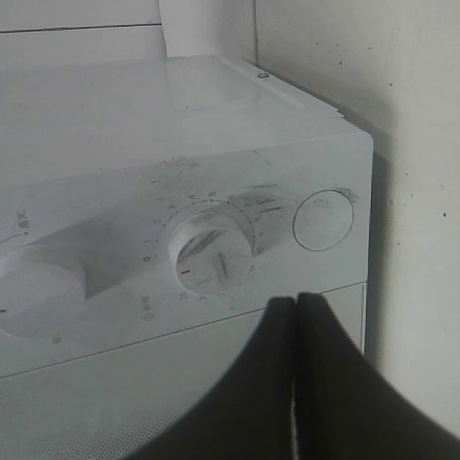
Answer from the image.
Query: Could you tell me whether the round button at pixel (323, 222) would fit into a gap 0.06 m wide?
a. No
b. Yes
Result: b. Yes
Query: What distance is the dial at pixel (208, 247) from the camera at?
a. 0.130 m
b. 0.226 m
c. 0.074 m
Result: b. 0.226 m
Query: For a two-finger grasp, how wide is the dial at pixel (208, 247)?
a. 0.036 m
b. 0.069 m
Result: a. 0.036 m
